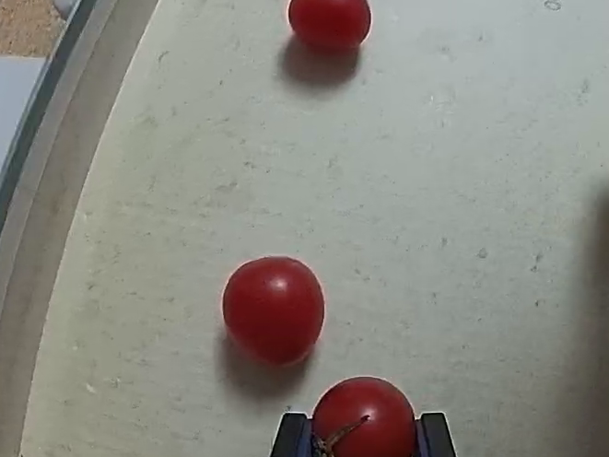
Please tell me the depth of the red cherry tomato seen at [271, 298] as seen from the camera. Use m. The red cherry tomato seen at [271, 298] sits about 0.117 meters away.
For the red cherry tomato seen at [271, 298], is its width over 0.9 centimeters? Yes.
